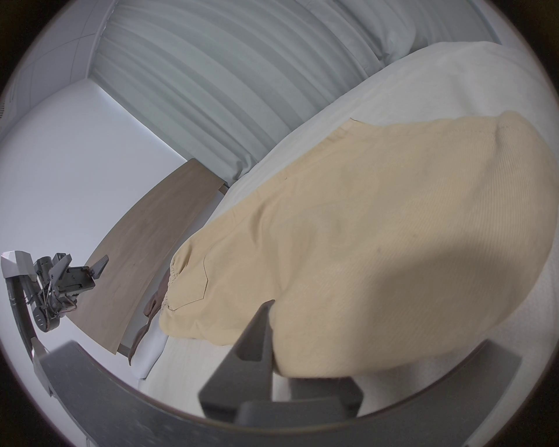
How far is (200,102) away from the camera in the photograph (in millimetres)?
848

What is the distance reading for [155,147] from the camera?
103.3cm

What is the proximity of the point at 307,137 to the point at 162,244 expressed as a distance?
1001mm

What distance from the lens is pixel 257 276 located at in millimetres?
130

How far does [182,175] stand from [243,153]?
540 millimetres

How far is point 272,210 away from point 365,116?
251mm

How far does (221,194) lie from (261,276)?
1317 millimetres

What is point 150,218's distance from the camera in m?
0.818

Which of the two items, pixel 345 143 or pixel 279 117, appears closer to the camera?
pixel 345 143

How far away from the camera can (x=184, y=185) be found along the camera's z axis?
107.4 centimetres

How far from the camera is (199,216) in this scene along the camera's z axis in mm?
1072

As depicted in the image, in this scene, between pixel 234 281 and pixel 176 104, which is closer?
pixel 234 281

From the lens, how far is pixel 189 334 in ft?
0.506

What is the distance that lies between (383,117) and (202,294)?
1.155 ft

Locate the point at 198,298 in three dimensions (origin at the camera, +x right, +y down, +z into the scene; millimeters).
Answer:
(-105, 96, 172)

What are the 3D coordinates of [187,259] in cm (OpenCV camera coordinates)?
(-20.1, 7.7, 29.7)

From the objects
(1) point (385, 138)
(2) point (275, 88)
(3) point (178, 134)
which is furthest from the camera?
(3) point (178, 134)

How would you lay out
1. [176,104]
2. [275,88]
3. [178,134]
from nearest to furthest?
[275,88] → [176,104] → [178,134]

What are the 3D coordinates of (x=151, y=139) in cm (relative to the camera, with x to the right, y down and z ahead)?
(-117.4, -78.1, 101.2)

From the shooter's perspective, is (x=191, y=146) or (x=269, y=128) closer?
(x=269, y=128)

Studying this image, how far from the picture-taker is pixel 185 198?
103.9cm

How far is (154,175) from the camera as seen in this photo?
0.972 metres

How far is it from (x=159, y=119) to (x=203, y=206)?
905 millimetres
